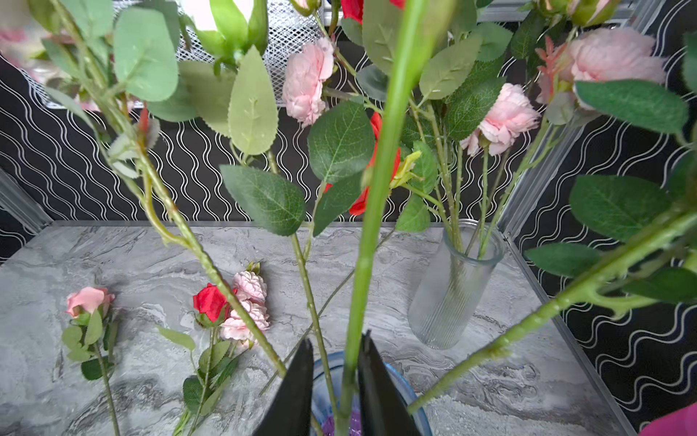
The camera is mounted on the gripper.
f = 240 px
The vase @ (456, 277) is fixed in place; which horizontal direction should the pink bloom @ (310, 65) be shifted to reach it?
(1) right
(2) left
(1)

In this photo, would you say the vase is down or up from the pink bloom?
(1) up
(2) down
(2)

